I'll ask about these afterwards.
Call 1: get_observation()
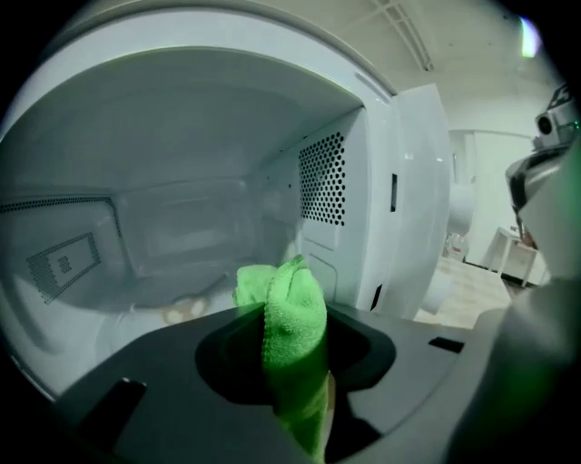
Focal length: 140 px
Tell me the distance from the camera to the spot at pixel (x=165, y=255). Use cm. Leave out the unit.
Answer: 23.2
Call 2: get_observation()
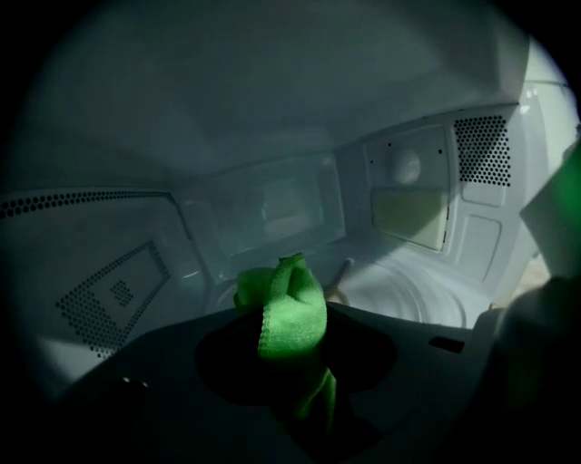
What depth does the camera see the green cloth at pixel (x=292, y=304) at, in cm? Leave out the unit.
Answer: 8.0
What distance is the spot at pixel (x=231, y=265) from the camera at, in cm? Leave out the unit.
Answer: 23.1
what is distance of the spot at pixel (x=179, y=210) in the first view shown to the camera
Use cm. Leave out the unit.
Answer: 23.4
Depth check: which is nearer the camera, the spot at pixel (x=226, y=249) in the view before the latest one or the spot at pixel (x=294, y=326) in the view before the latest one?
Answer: spot at pixel (x=294, y=326) in the view before the latest one
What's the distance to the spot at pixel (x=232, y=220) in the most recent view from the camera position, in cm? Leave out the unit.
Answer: 21.9
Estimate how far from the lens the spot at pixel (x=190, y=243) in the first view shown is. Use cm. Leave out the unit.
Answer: 25.5
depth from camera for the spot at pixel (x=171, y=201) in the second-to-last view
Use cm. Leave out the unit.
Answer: 22.2
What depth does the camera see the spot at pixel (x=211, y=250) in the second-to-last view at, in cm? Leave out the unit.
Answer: 27.6
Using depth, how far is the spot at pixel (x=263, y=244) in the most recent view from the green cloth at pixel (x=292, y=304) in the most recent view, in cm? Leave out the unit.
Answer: 17.6
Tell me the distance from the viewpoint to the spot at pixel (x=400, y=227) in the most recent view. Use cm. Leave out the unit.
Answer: 15.7
